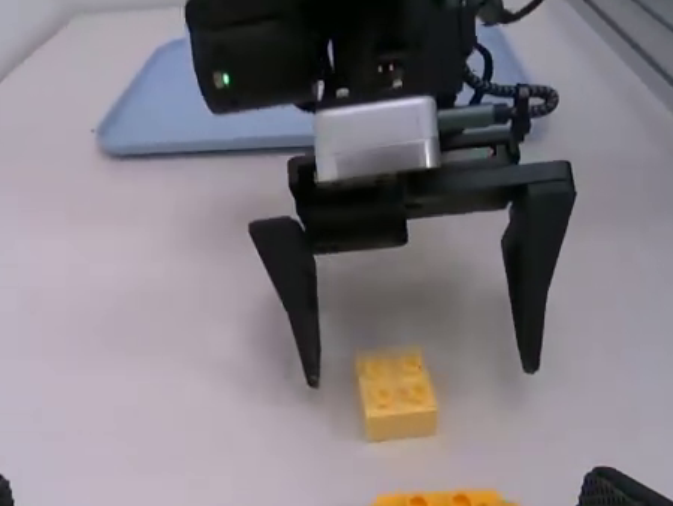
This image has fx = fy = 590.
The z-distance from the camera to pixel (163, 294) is 0.350 m.
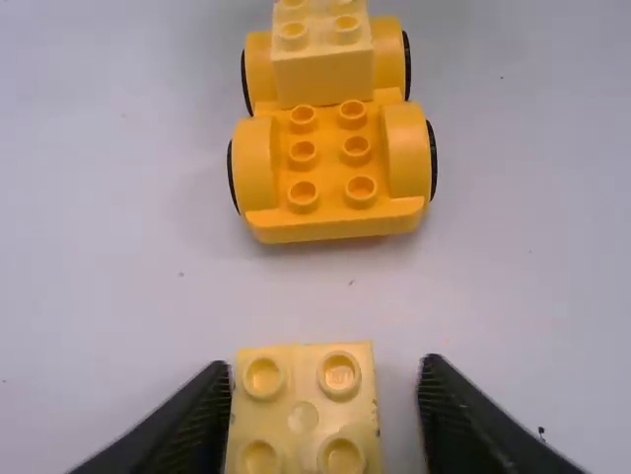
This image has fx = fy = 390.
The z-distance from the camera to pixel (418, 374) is 0.101 m.
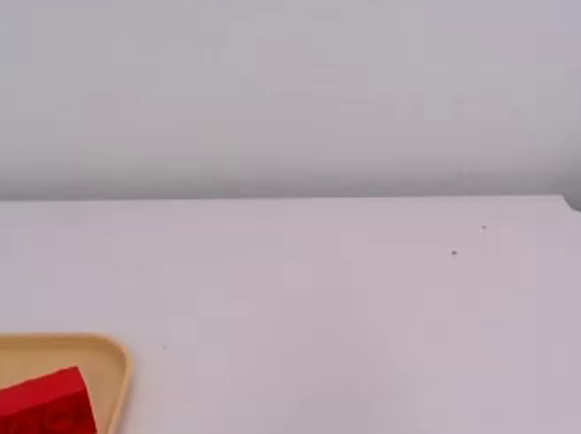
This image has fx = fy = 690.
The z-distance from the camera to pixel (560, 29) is 0.525 m.
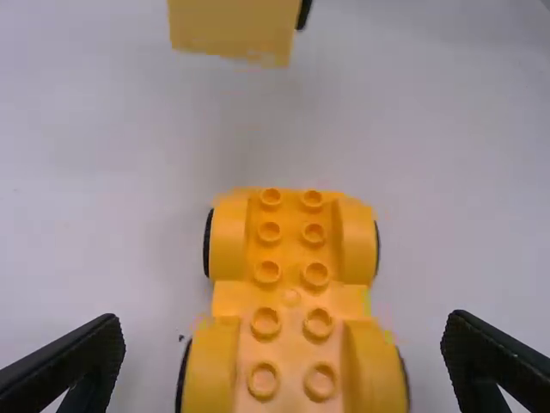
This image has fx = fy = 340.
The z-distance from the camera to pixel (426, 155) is 0.186 m.
